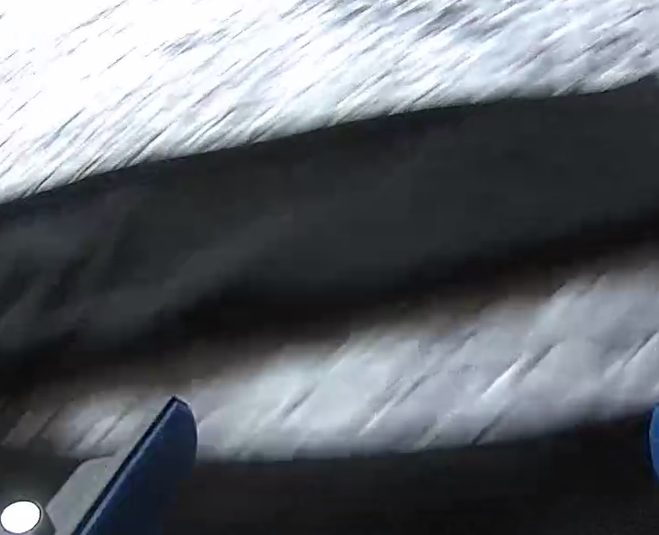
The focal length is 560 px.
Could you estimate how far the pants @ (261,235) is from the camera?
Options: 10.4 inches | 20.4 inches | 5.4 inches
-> 10.4 inches
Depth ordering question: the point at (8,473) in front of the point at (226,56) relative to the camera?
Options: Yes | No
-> Yes
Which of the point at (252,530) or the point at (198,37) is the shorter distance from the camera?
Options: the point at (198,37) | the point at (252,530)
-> the point at (252,530)
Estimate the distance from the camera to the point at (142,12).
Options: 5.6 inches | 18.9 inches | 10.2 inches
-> 18.9 inches
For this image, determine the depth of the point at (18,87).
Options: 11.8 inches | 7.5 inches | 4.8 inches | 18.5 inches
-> 18.5 inches
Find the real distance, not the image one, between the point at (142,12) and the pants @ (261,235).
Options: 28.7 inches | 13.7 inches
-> 13.7 inches
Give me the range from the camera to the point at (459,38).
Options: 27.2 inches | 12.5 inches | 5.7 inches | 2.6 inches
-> 12.5 inches
